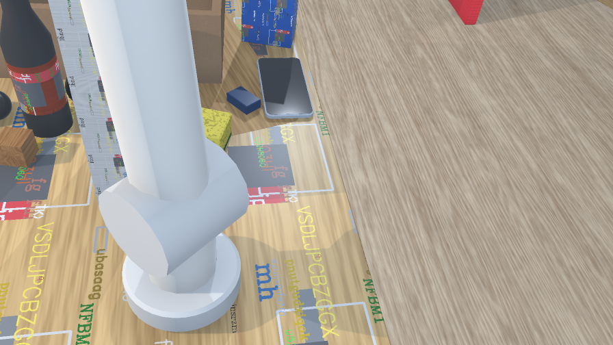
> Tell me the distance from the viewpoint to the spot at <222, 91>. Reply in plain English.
Somewhere near 89.2 cm.
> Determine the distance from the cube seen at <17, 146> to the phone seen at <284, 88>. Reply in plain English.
They're about 38.9 cm apart.
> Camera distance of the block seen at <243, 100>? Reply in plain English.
Roughly 85.4 cm from the viewpoint.
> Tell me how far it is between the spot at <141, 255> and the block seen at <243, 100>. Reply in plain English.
approx 38.1 cm
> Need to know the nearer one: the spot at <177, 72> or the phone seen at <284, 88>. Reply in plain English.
the spot at <177, 72>
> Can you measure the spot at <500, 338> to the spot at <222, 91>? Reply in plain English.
Roughly 89.7 cm in a straight line.
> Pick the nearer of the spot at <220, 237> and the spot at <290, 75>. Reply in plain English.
The spot at <220, 237>, by the look of it.
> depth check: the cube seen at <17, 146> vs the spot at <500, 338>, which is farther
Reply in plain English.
The spot at <500, 338> is farther.
